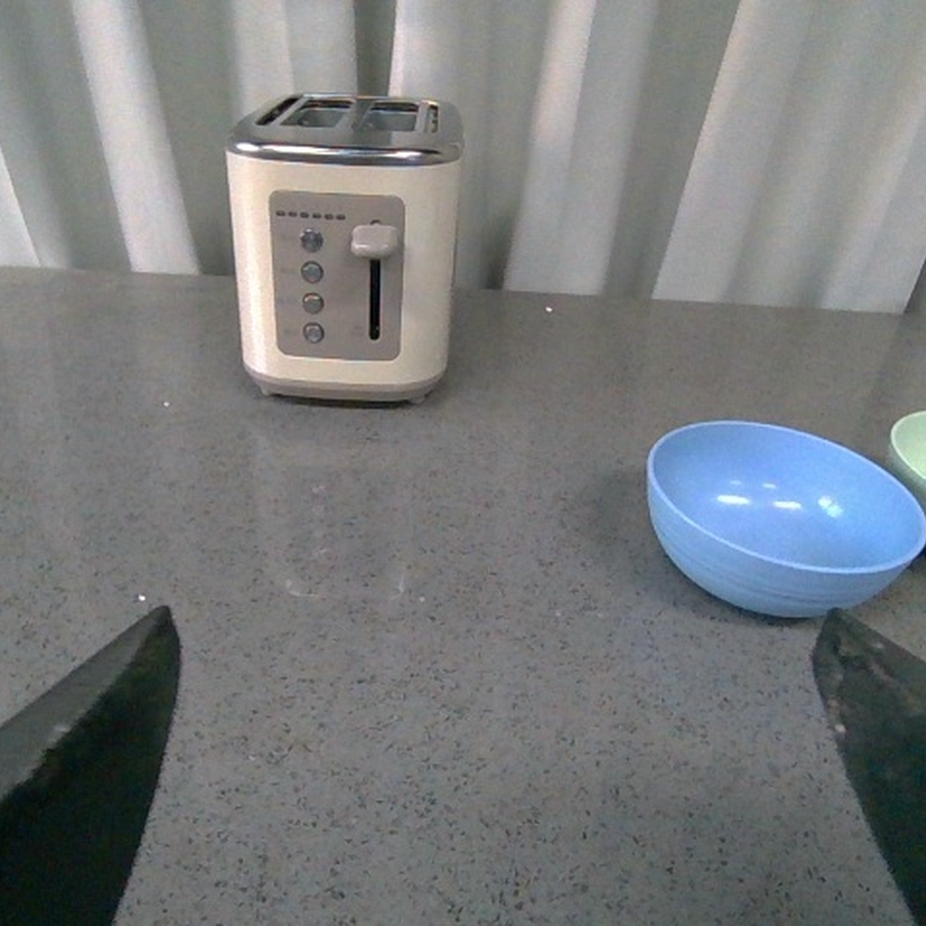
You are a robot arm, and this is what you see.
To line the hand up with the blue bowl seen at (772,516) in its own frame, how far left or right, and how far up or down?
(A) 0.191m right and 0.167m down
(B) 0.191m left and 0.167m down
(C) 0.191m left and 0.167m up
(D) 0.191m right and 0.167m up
(A) 0.191m right and 0.167m down
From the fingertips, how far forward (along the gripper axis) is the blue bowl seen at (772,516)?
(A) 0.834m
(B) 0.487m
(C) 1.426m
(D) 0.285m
(D) 0.285m
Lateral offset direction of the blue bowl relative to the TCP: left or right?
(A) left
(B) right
(B) right
